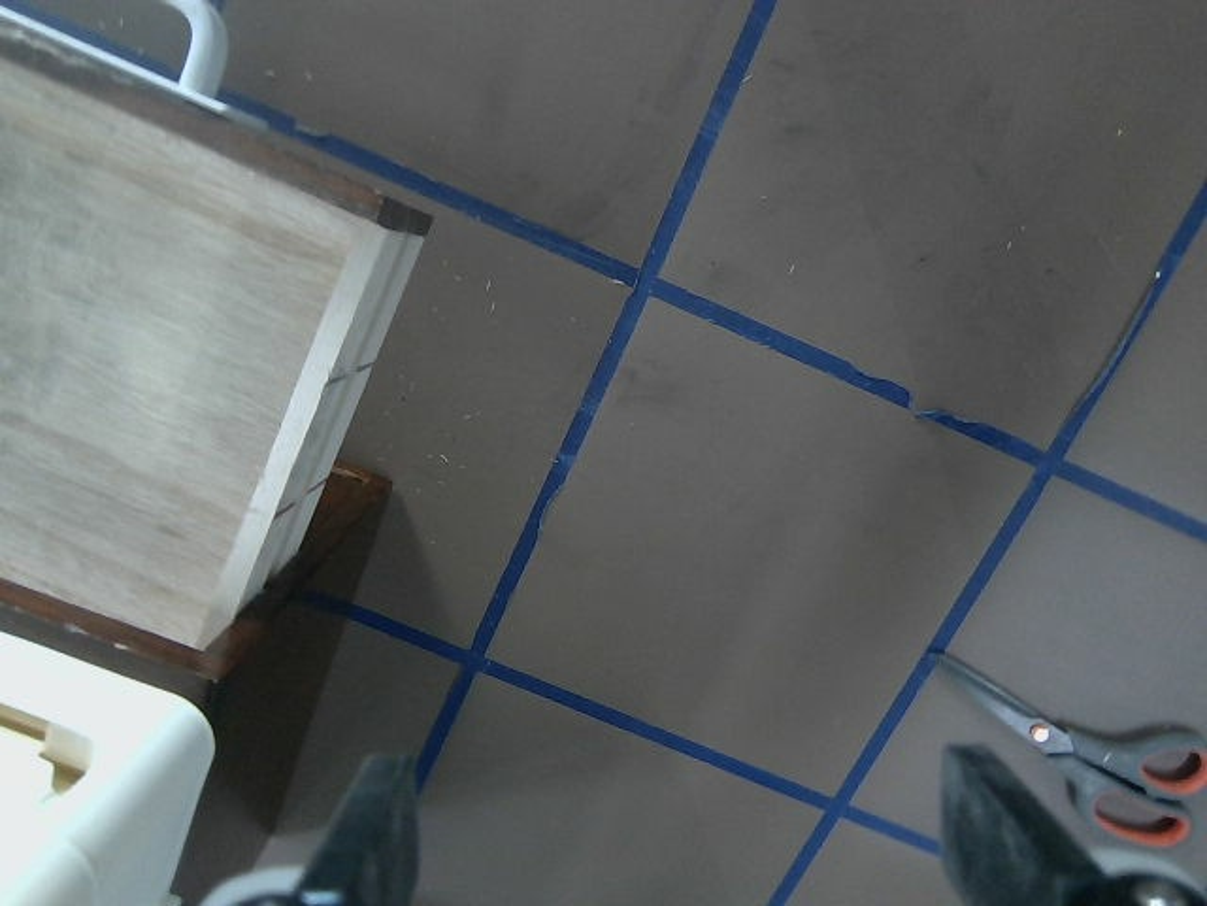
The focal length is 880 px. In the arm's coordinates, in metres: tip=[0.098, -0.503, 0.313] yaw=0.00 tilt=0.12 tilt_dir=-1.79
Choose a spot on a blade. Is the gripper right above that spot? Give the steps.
Blade: at (987, 693)
Where the gripper would land: (647, 436)
Gap right in the image ≈ 0.191 m
Gap up in the image ≈ -0.156 m
Image right, in the arm's axes = (cos(yaw), sin(yaw)) = (cos(0.00), sin(0.00)) = (1.000, 0.000)
Image up, in the arm's axes = (-sin(yaw), cos(yaw)) = (0.000, 1.000)
Move = gap right × image right + gap up × image up = 0.191 × (1.000, 0.000) + (-0.156) × (0.000, 1.000) = (0.191, -0.156) m
Target = tip + move = (0.098, -0.503) + (0.191, -0.156) = (0.289, -0.659) m
Length of the move = √(0.191² + (-0.156)²) = 0.247 m
Lined up (within 0.02 m)? 0.247 ≥ 0.02, so no
